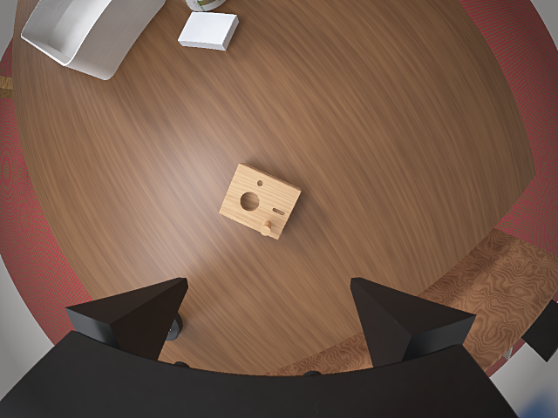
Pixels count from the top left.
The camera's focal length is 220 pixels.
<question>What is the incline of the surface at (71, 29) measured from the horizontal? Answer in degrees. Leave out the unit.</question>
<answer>0</answer>
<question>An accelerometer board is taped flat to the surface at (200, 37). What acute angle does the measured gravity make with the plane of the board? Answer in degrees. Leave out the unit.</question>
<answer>88</answer>
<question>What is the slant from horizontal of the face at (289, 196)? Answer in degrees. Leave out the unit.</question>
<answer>0</answer>
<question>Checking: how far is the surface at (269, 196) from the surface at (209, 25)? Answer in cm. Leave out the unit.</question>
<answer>24</answer>
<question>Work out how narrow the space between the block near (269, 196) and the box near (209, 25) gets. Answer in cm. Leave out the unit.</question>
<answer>16</answer>
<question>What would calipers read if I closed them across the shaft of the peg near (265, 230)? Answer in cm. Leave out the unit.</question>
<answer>1</answer>
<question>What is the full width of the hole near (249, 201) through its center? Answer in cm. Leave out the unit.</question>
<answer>2</answer>
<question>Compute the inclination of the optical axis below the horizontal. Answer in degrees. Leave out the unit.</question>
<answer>78</answer>
